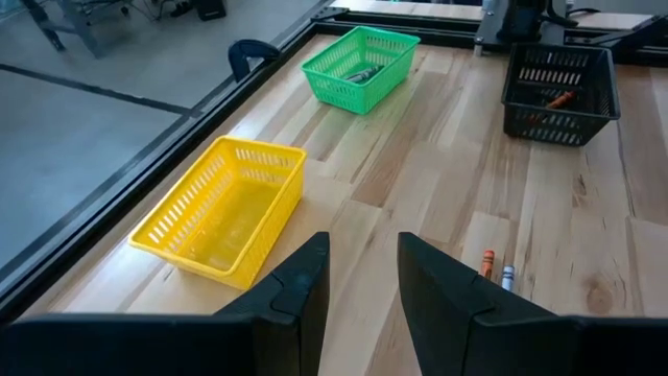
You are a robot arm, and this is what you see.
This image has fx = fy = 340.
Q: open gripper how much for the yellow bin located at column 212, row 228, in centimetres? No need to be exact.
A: ~11 cm
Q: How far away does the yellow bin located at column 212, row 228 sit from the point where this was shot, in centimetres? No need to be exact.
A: ~36 cm
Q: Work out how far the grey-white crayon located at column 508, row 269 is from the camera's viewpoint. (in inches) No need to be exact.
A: ~11 in
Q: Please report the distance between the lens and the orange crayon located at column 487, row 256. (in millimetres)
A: ~304 mm
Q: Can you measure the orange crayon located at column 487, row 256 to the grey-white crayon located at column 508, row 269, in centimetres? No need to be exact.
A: ~2 cm
